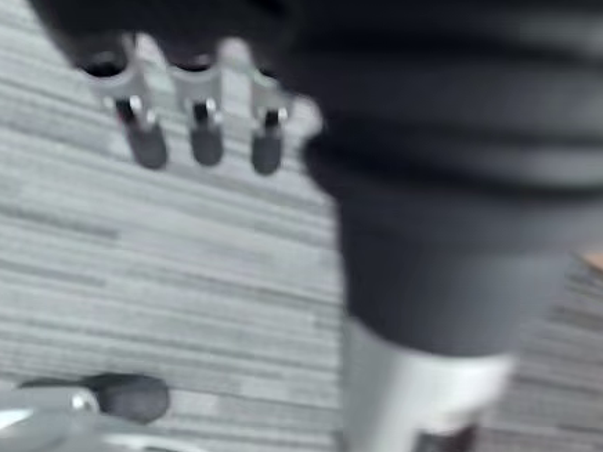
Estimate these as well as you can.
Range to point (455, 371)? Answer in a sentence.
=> From the lens, point (455, 371) is about 9.5 centimeters away.
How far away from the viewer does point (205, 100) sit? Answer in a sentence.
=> In camera coordinates, point (205, 100) has a depth of 15.1 centimeters.
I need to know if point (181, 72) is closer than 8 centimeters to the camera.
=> No
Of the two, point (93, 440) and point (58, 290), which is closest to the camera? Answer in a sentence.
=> Between point (93, 440) and point (58, 290), the one more in the foreground is point (93, 440).
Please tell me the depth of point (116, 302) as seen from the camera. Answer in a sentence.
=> From where the picture was taken, point (116, 302) is about 56.5 centimeters away.
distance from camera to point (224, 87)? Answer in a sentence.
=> The estimated depth of point (224, 87) from the camera is 69.1 centimeters.
